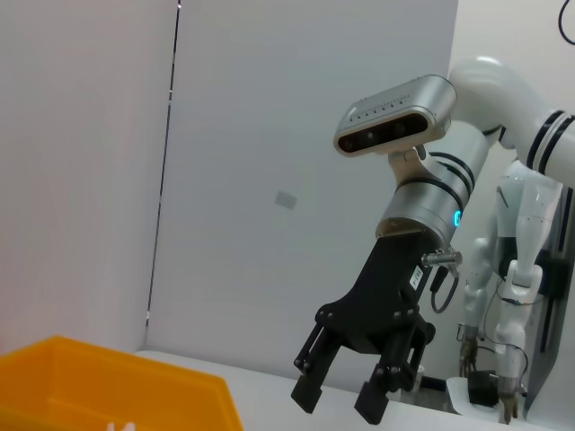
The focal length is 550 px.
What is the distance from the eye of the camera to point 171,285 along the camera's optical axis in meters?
0.860

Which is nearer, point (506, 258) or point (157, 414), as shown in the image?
point (157, 414)

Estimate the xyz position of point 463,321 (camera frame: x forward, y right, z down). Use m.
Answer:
(2.402, 0.791, 0.454)

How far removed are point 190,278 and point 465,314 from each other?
181.7 centimetres

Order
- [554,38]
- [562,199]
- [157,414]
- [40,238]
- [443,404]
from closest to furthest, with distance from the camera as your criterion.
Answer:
[157,414]
[40,238]
[562,199]
[554,38]
[443,404]

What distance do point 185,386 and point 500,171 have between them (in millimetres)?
2301

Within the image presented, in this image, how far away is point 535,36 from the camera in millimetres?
2400

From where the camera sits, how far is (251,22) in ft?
2.652

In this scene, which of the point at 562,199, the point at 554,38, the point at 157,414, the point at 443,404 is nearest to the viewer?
the point at 157,414

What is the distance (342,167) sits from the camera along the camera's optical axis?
79.8 centimetres

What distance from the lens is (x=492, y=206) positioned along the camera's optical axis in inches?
98.38

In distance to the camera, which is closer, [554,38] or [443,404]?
[554,38]

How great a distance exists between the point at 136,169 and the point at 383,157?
1.143 feet

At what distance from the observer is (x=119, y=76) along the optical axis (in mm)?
685

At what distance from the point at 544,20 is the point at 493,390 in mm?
1579

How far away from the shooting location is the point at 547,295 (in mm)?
1867

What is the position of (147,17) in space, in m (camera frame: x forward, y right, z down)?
(0.737, -0.178, -0.268)

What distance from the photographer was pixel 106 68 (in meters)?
0.656

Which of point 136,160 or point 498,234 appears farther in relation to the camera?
point 498,234

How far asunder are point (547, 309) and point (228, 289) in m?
1.440

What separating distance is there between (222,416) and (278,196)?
400 mm

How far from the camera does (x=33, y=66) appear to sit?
0.535 metres

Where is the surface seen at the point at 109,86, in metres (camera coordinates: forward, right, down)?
(0.665, -0.208, -0.159)
